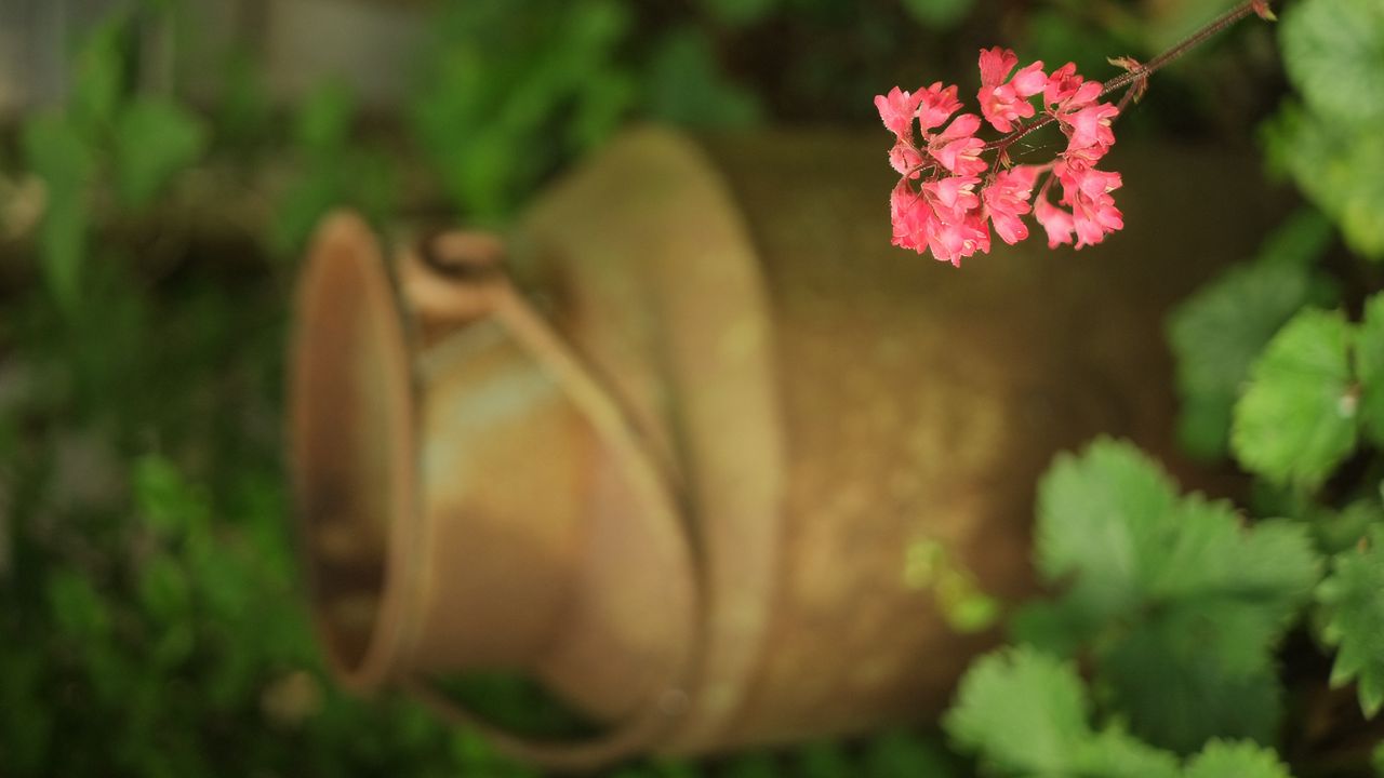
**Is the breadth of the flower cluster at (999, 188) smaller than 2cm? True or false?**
false

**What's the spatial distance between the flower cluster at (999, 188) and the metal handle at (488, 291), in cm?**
27.6

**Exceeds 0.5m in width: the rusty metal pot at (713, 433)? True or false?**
false

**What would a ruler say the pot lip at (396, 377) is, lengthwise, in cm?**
17.5

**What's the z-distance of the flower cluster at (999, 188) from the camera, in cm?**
43.6

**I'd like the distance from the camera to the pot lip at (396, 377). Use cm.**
66.1

